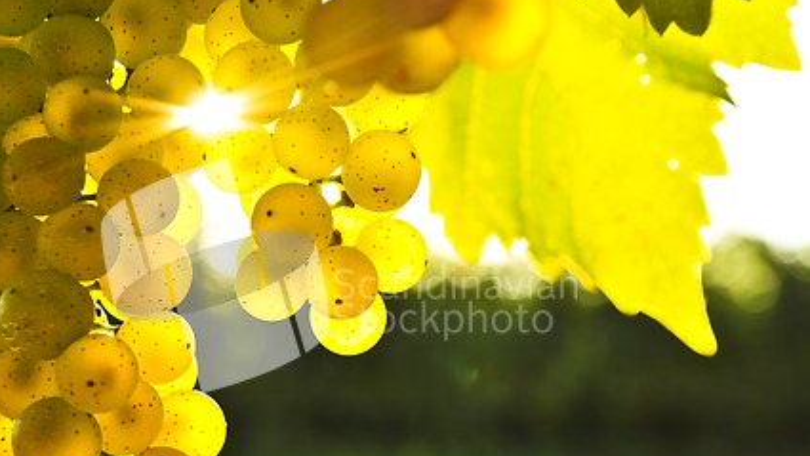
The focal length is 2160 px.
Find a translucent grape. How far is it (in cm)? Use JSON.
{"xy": [44, 313], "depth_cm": 34.7}
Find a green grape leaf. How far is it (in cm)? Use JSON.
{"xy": [586, 161], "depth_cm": 38.1}
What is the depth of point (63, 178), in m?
0.347
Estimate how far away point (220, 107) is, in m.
0.356
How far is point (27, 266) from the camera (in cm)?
35.9
